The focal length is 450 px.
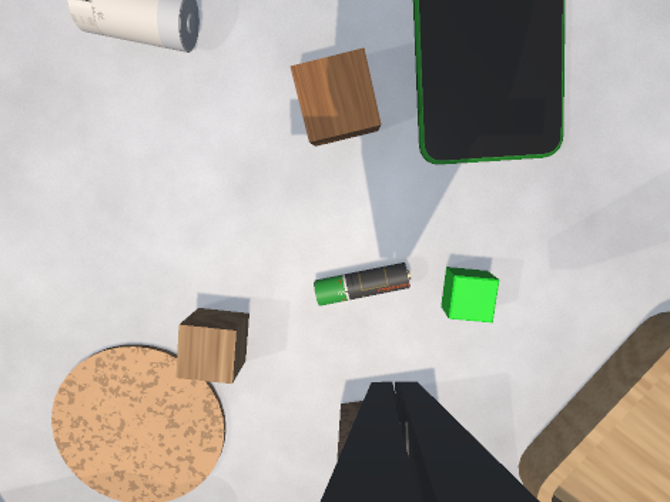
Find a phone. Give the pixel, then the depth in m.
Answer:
(489, 33), 0.219 m

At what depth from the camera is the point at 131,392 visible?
0.866 feet

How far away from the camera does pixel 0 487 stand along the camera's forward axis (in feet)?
0.927

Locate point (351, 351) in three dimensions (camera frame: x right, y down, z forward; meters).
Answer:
(0.009, 0.057, 0.258)

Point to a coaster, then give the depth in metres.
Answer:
(137, 425), 0.267 metres

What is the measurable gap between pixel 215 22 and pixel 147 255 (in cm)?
12.7

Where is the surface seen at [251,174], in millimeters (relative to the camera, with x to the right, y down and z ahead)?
(-44, -40, 244)

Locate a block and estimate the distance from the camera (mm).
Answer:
(337, 97), 203 mm

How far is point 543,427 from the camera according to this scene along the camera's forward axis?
0.261 metres

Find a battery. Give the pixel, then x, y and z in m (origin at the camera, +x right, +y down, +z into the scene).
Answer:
[362,284], at (0.015, 0.018, 0.237)

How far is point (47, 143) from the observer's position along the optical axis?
0.808 feet

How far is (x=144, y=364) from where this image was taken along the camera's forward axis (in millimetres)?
261

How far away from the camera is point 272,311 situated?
0.256 meters

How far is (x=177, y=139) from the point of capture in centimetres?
24.3

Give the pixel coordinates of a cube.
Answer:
(469, 294)

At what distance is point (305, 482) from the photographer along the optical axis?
274 millimetres
